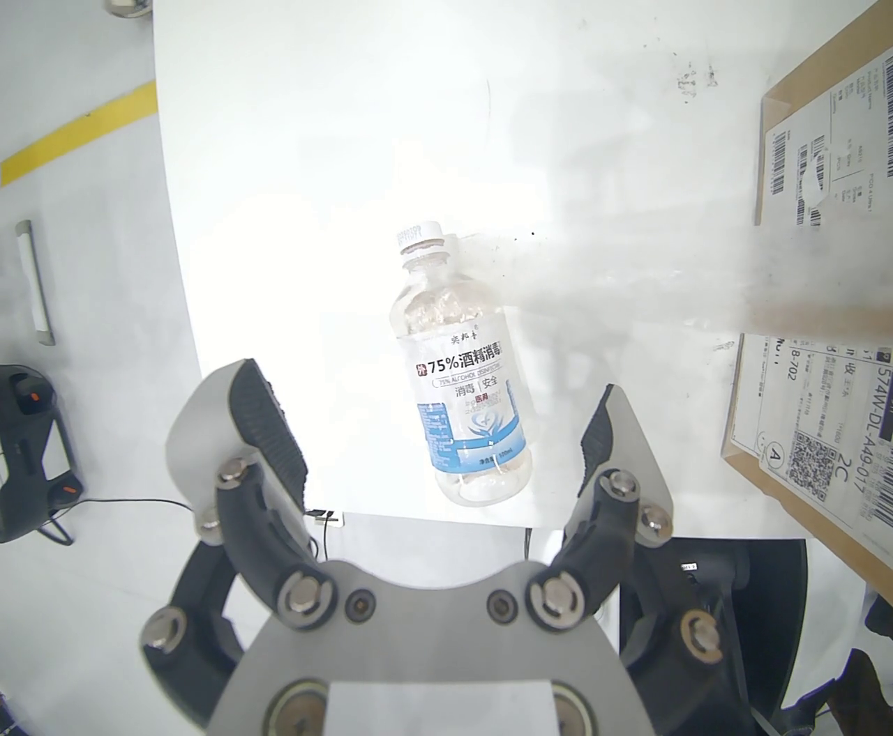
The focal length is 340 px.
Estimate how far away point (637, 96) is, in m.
0.19
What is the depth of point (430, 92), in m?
0.22
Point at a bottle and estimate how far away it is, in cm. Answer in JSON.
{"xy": [451, 325], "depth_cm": 18.5}
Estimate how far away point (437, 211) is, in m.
0.23
